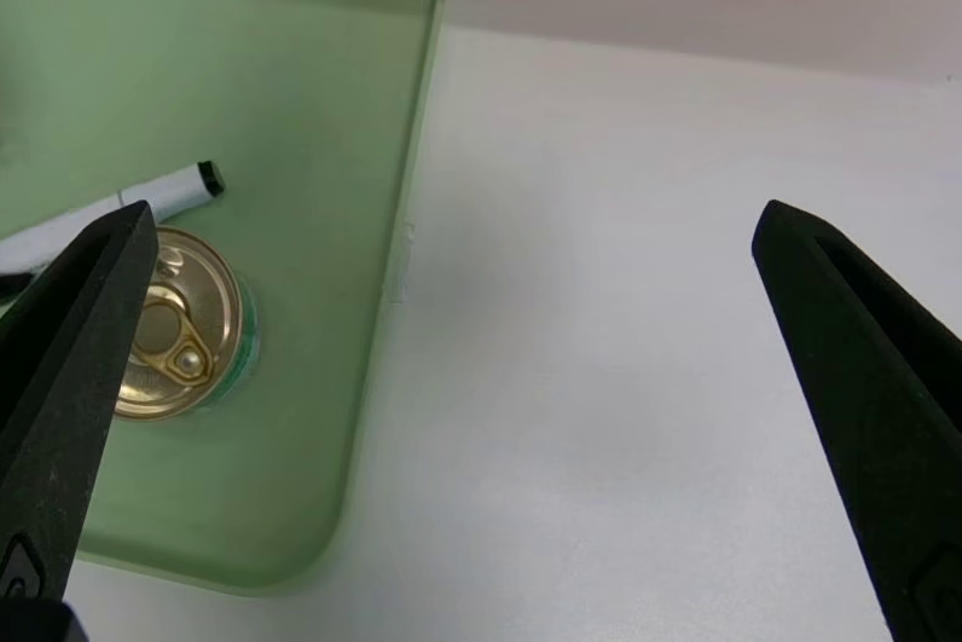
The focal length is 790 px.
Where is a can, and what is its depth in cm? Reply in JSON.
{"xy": [192, 354], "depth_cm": 26.1}
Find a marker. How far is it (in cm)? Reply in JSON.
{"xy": [187, 188], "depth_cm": 29.5}
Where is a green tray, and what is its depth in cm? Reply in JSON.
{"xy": [155, 28], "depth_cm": 32.9}
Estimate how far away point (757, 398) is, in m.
0.275
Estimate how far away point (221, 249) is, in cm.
30.4
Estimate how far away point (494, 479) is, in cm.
27.7
